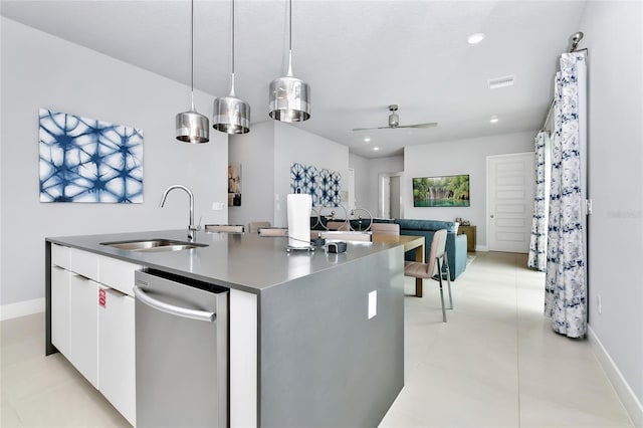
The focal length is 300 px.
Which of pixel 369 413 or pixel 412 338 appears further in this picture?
pixel 412 338

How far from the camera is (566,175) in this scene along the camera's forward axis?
7.89 feet

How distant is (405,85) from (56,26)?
3996 millimetres

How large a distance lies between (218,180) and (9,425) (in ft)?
12.1

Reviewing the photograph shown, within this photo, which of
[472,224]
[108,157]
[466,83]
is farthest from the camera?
[472,224]

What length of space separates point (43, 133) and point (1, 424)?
8.84 ft

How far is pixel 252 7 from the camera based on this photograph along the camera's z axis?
8.55ft

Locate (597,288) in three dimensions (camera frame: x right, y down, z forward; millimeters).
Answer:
(1954, 530, 2107)

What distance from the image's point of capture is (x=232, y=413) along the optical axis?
87 cm

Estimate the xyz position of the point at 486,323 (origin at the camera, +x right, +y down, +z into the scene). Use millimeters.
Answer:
(1478, 975, 2660)

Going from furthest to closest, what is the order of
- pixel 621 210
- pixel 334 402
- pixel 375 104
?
pixel 375 104 > pixel 621 210 > pixel 334 402

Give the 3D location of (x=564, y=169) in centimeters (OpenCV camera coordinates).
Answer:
(198, -36, 242)

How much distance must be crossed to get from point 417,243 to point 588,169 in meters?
1.45

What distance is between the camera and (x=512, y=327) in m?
2.57

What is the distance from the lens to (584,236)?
7.73ft

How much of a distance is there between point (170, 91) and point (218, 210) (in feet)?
5.89

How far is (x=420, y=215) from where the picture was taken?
8.08 m

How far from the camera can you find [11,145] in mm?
2797

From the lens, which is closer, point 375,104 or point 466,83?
point 466,83

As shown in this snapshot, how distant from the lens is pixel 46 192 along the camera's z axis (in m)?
2.99

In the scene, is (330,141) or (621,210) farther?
(330,141)

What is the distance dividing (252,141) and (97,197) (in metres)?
3.24

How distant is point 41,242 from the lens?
301 centimetres
